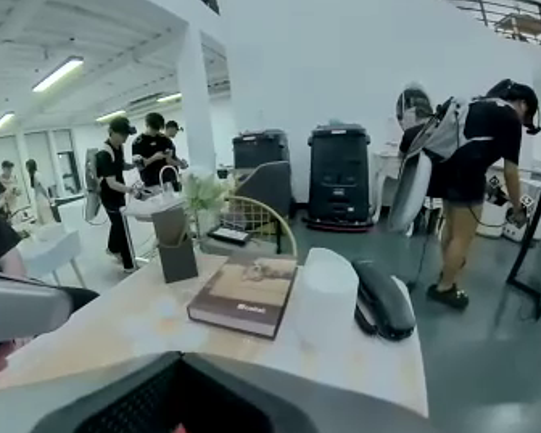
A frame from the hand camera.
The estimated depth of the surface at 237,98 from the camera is 2.9 meters.
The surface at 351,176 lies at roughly 2.5 meters from the camera.
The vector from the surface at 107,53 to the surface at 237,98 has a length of 1.9 meters.
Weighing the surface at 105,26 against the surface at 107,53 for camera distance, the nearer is the surface at 105,26.
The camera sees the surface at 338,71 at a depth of 2.7 meters.
